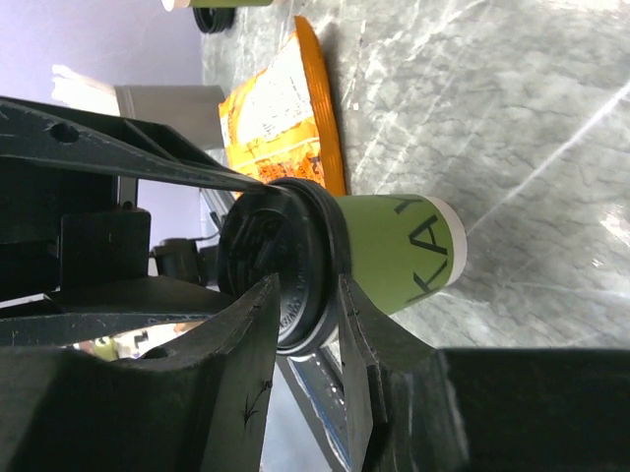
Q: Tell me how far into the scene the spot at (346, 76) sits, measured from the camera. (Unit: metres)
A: Roughly 0.310 m
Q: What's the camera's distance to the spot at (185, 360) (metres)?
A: Roughly 0.068 m
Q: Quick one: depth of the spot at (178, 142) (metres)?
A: Roughly 0.201 m
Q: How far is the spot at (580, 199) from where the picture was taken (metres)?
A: Roughly 0.169 m
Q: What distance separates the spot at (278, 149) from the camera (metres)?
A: Roughly 0.380 m
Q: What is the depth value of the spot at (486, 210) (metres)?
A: Roughly 0.214 m
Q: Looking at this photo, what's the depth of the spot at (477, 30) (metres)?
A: Roughly 0.200 m
